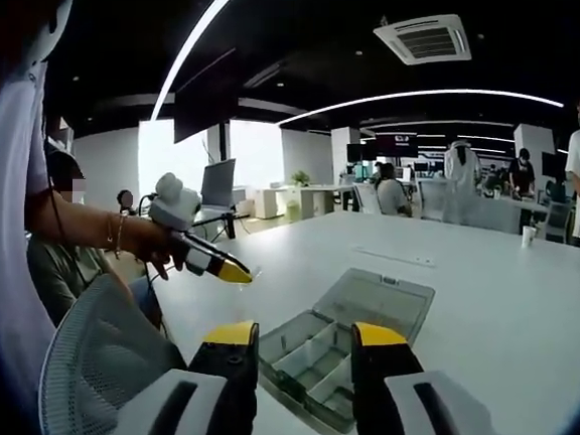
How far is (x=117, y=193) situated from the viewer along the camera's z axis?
3.260 meters

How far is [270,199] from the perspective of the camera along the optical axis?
504.2cm

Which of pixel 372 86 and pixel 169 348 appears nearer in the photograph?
pixel 169 348

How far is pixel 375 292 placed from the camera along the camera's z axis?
307mm

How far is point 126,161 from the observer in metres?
3.348

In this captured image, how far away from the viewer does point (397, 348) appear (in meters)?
0.070

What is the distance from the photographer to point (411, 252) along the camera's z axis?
0.598 metres

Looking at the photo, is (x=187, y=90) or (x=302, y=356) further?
(x=187, y=90)

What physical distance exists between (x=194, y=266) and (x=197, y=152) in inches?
184.62

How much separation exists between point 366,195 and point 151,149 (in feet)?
13.900

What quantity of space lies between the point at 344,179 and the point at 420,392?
4778 mm

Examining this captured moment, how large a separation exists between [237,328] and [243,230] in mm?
4289

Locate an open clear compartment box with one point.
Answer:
(346,343)

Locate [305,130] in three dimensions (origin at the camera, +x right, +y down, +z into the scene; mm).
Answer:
(443, -2568, 5878)

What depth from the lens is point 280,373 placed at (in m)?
0.182

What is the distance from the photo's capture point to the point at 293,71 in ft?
10.429

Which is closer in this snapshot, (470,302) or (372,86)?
(470,302)

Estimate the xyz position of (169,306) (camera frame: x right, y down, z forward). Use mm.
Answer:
(-271, 193, 388)
